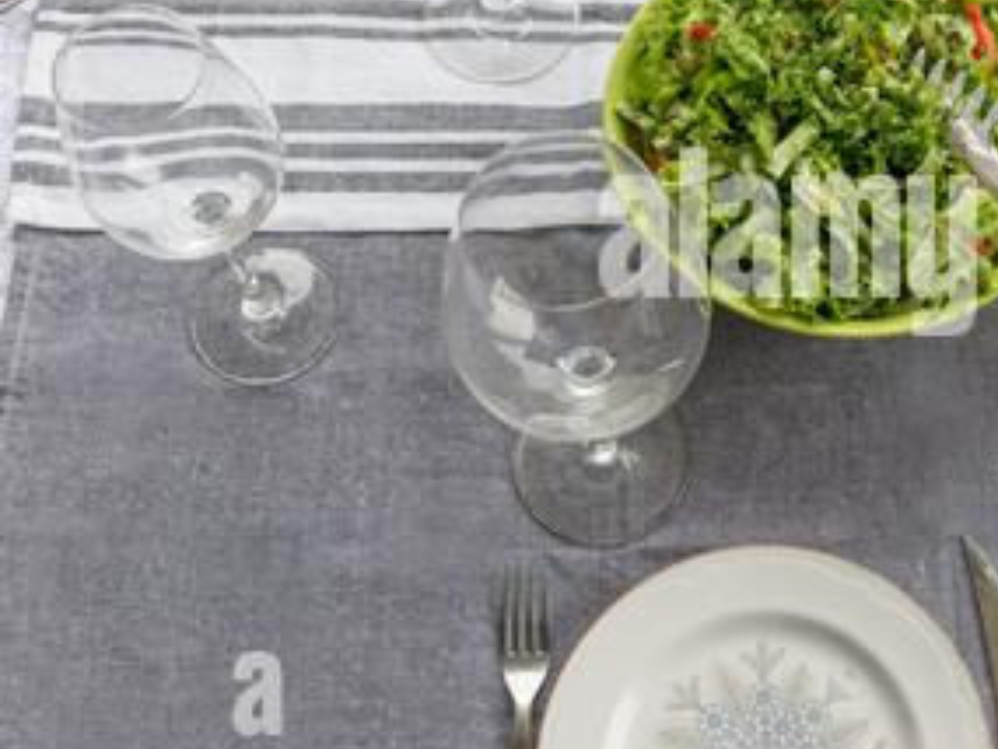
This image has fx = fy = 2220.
[request] What's the distance to the white dinner plate at (765, 677) from the camera position?
[reply] 113.3 cm
[request] Checking: how far is point (176, 180) from my camera right now?
[reply] 116.5 cm
[request] What distance separates the wine glass at (579, 330) from point (40, 421)?
[reply] 30.9 cm
[request] How far off is the white dinner plate at (765, 677) from point (61, 306)?
[reply] 44.0 cm
[request] How far would I have to move to get from point (176, 180) to point (527, 463) in a straight line?
[reply] 23.8 cm
[request] How far into the scene is the wine glass at (579, 330), counting from the camera?
[reply] 112.3 cm
[request] How far is point (527, 463) from where the picture was taken?
[reply] 119.7 cm
[request] How far is point (40, 421) from me, looking through this camera?
[reply] 119.3 cm
